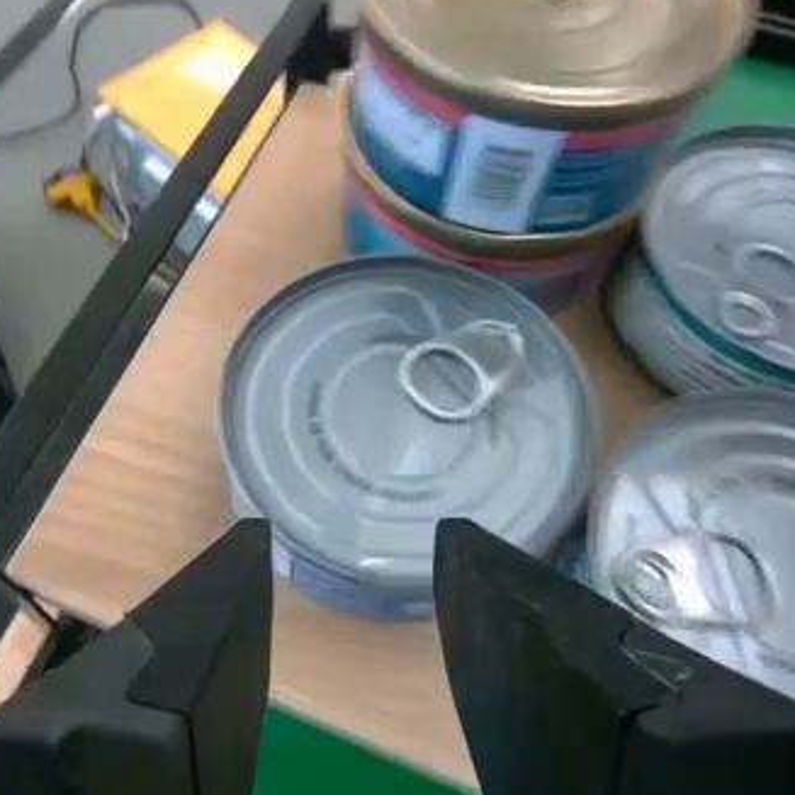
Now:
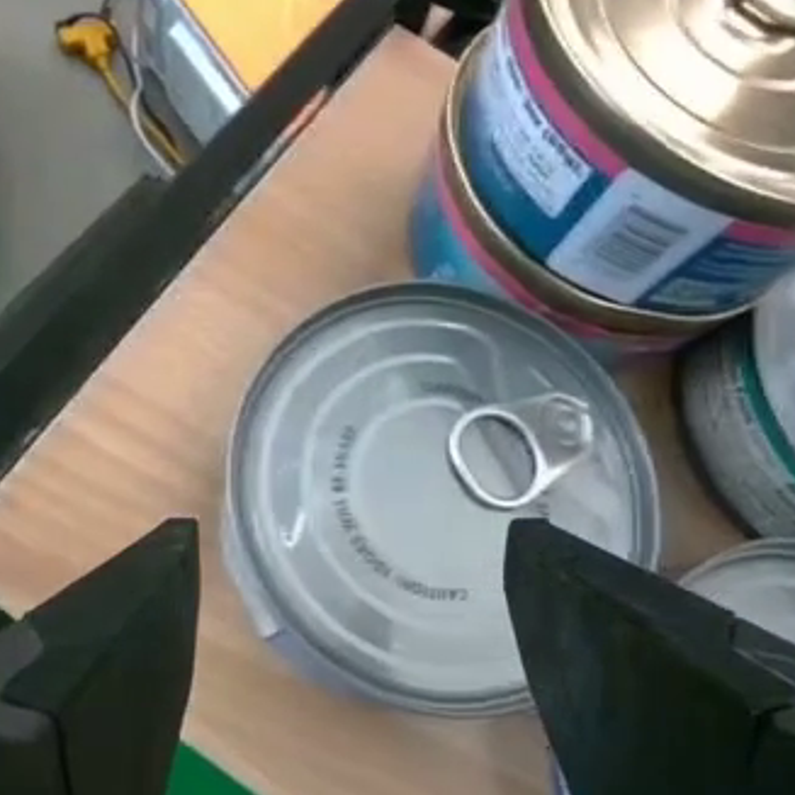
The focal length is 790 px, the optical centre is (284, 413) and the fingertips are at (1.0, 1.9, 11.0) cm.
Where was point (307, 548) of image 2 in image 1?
[299, 485]
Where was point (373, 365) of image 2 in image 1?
[323, 334]
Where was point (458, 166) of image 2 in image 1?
[362, 164]
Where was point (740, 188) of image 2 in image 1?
[564, 106]
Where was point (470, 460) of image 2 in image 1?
[421, 387]
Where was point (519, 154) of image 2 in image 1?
[397, 134]
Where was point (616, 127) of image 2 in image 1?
[453, 86]
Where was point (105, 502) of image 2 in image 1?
[129, 502]
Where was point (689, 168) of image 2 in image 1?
[519, 102]
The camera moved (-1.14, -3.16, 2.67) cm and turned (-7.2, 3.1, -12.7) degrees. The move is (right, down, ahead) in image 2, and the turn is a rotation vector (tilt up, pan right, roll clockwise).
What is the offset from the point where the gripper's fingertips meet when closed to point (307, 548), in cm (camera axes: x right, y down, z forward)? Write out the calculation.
Match in image 1: (299, 485)
Lens distortion: small
Corrected for the turn = (299, 485) rotated by (7.2, -3.1, 12.7) degrees = (251, 383)
Disparity in y = 383 - 548 = -165 px
Pixels from centre = 383 - 413 = -30 px
Depth = (focal length * move down - pixels from centre * move ahead) / disparity = (790 * (-3.16) - (-30) * 2.67) / (-165) = (-2496.4 - (-80.1)) / (-165) = -2416.3 / (-165) = 14.6 cm
Right of the camera = (x - centre x) * depth / focal length = (307 - 284) * 14.6 / 790 = 0.4 cm
Down from the camera = (y - centre y) * depth / focal length = (548 - 413) * 14.6 / 790 = 2.5 cm
From the fingertips = (right, down, depth) - fingertips = (0.4, 2.5, 14.6) - (1.0, 1.9, 11.0) = (-0.6, 0.6, 3.6) cm
If I closed now, would that point be between the fingertips? no
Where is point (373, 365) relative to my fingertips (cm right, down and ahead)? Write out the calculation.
Match in image 1: (323, 334)
Lens distortion: small
Corrected for the turn = (323, 334) rotated by (7.2, -3.1, 12.7) degrees = (309, 239)
Disparity in y = 239 - 365 = -126 px
Pixels from centre = 239 - 413 = -174 px
Depth = (focal length * move down - pixels from centre * move ahead) / disparity = (790 * (-3.16) - (-174) * 2.67) / (-126) = (-2496.4 - (-464.58)) / (-126) = -2031.82 / (-126) = 16.1 cm
Right of the camera = (x - centre x) * depth / focal length = (373 - 284) * 16.1 / 790 = 1.8 cm
Down from the camera = (y - centre y) * depth / focal length = (365 - 413) * 16.1 / 790 = -1.0 cm
From the fingertips = (right, down, depth) - fingertips = (1.8, -1.0, 16.1) - (1.0, 1.9, 11.0) = (0.8, -2.9, 5.1) cm
If I closed now, would that point be between the fingertips? no
